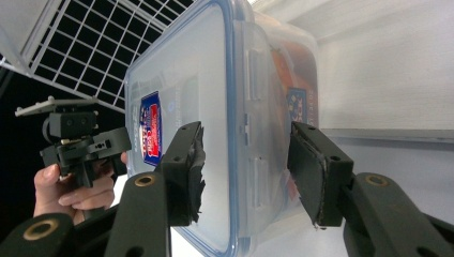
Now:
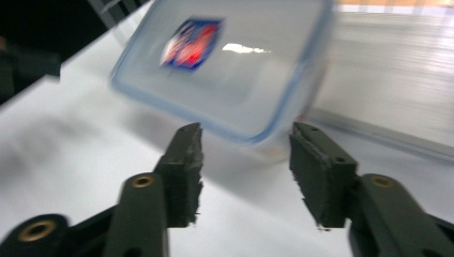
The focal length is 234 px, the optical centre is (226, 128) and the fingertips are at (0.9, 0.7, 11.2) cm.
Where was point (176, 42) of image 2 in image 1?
[142, 133]
